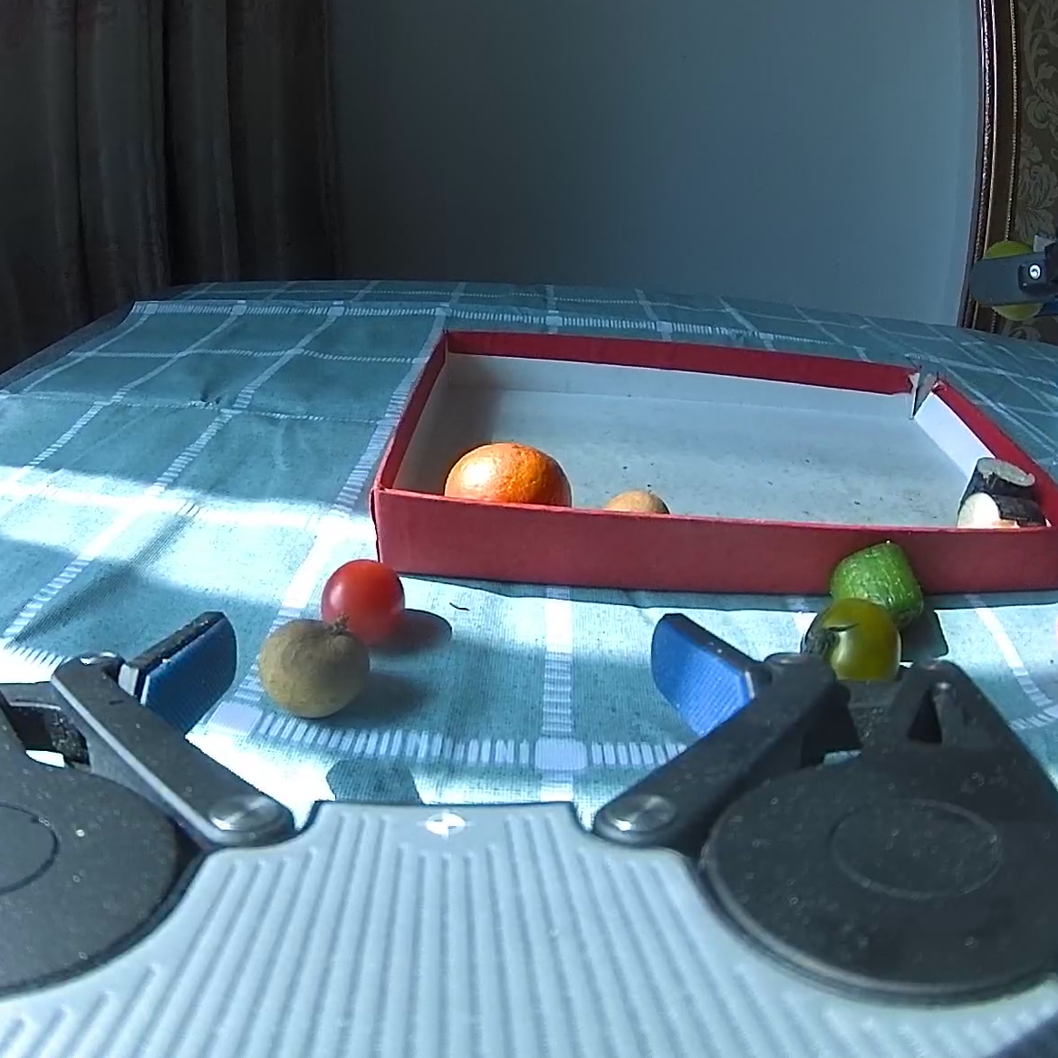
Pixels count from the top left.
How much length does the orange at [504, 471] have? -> 0.039 meters
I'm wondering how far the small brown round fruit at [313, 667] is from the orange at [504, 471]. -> 0.094 meters
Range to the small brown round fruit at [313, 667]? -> 0.169 meters
